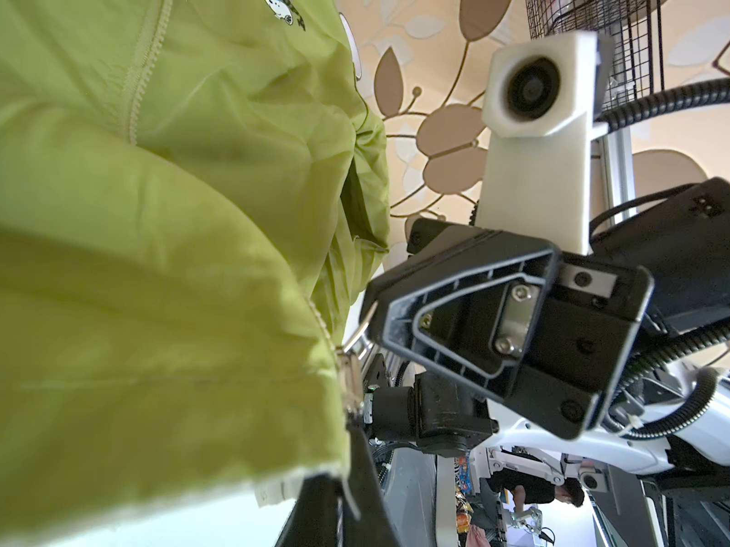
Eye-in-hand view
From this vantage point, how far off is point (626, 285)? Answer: Looks like 12.5 cm.
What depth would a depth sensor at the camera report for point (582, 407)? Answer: Around 12.2 cm.
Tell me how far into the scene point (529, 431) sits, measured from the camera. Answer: About 34.0 cm from the camera.
